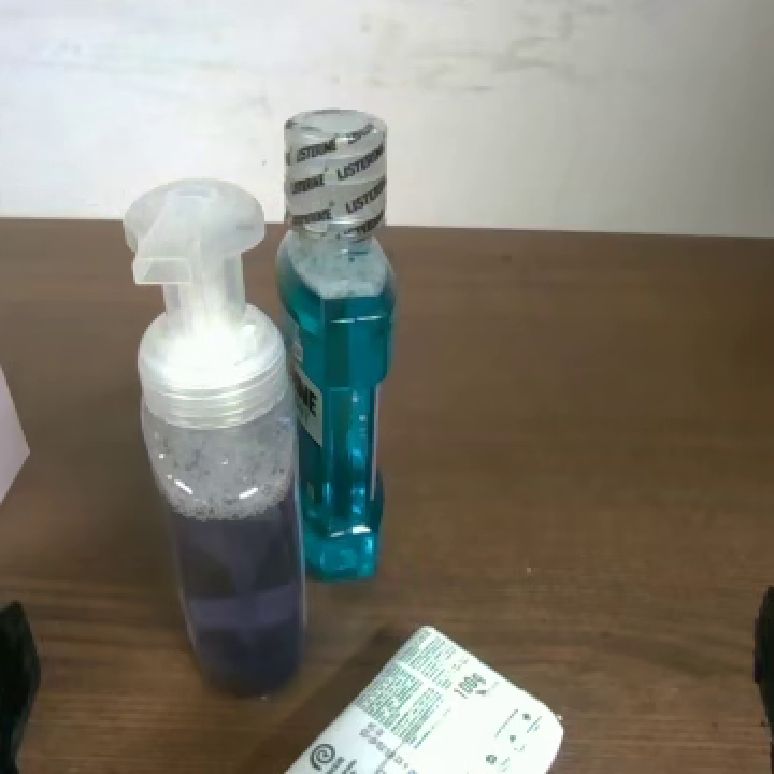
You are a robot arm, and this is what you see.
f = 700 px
Is the foam pump bottle at (x=218, y=422)'s width under 6.7cm? Yes or no?
yes
